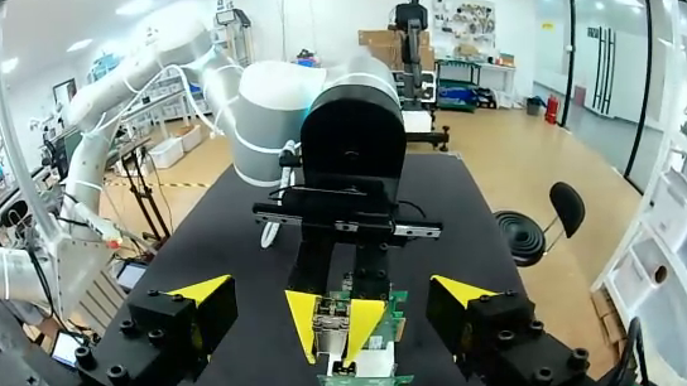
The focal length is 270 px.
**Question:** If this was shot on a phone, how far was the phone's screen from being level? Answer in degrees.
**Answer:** 56

